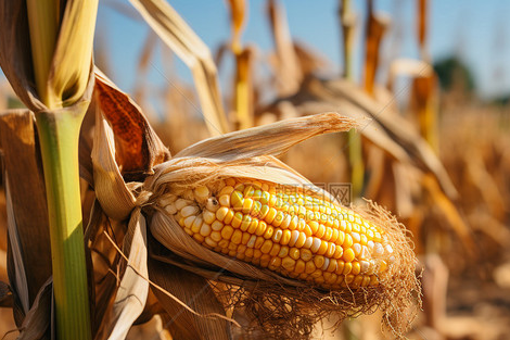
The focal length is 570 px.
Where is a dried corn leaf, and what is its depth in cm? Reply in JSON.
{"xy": [268, 137], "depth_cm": 38.7}
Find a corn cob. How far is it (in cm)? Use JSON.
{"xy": [284, 230], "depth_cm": 37.2}
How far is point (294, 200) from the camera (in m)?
0.388
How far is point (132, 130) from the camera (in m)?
0.413
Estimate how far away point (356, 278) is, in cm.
38.9
